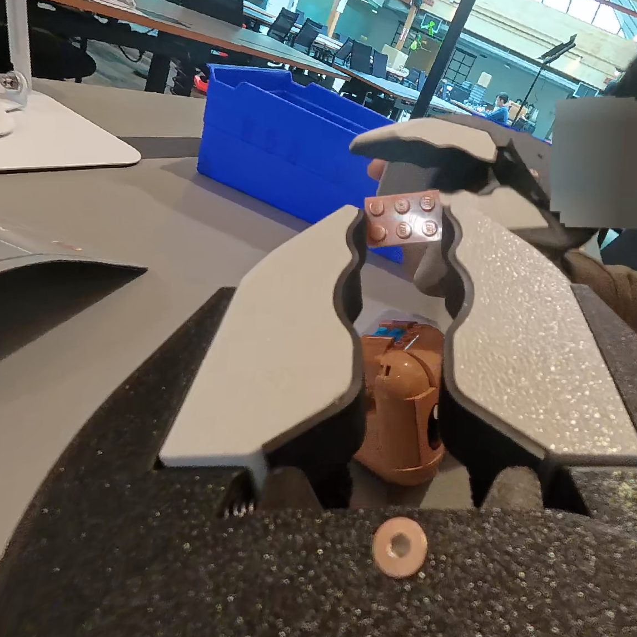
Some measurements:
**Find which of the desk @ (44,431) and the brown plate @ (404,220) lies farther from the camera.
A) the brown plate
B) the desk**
B

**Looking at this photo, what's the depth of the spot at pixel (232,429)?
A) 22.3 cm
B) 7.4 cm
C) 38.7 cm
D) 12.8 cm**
B

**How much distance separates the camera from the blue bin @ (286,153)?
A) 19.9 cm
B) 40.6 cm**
B

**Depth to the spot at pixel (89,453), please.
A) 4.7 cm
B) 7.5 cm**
B

